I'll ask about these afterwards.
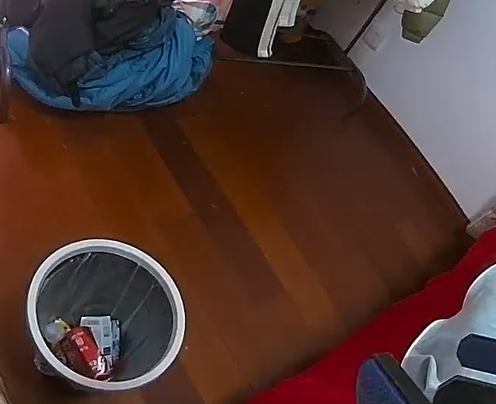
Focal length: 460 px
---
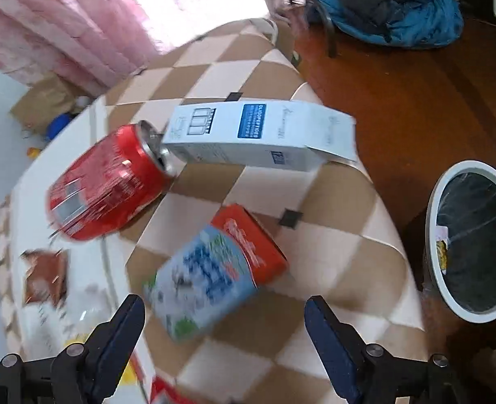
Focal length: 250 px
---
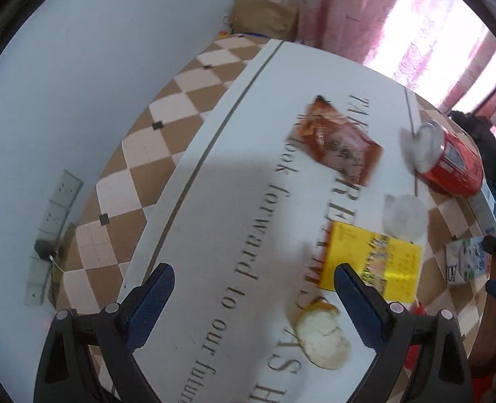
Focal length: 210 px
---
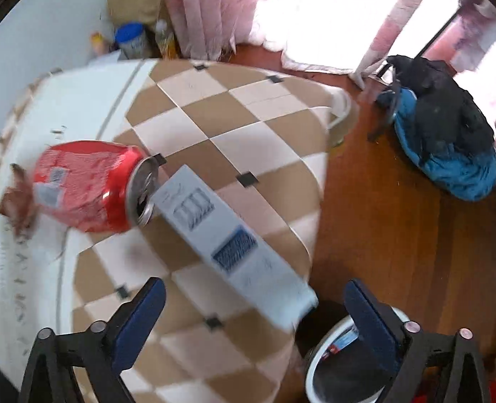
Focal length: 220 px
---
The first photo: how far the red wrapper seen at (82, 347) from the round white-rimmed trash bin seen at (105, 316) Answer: about 3.6 inches
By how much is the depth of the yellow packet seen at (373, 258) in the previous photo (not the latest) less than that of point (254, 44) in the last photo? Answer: 24.4 inches
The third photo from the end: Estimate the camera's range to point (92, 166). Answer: about 6.2 inches
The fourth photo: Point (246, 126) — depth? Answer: about 7.5 inches
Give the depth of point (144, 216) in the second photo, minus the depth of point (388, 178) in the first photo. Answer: -59.8 inches
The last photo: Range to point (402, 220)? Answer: about 24.4 inches
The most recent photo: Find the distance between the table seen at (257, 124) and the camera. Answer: about 7.5 inches
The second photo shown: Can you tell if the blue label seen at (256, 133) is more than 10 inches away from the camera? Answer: no
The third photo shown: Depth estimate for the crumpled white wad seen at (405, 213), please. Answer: about 6.2 inches
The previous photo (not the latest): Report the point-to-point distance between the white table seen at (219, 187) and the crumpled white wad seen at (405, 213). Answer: about 7.1 inches
